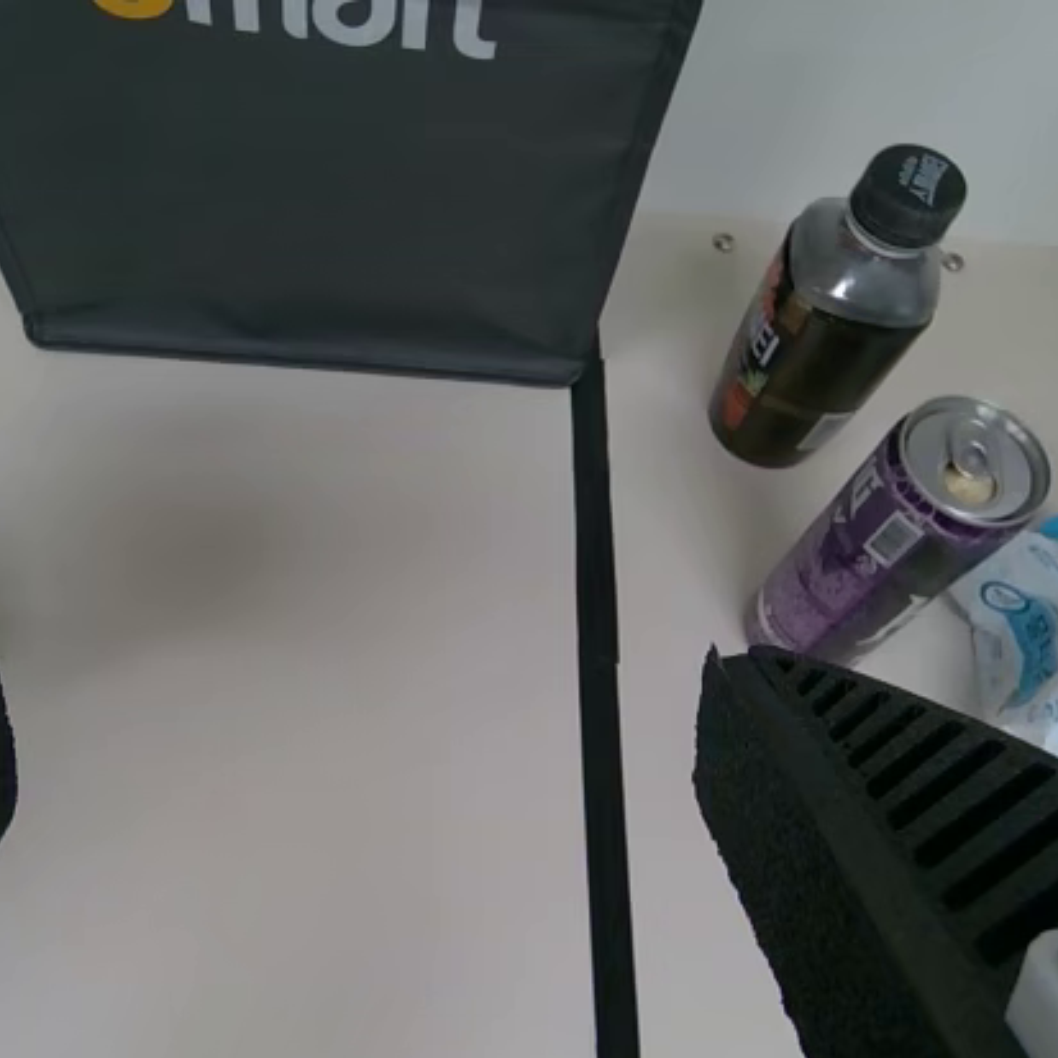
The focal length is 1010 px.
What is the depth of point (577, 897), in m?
0.43
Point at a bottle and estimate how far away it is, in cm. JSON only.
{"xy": [849, 288], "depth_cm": 42.1}
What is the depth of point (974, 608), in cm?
48.5
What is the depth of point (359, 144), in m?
0.41
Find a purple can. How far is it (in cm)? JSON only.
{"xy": [956, 475], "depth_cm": 35.4}
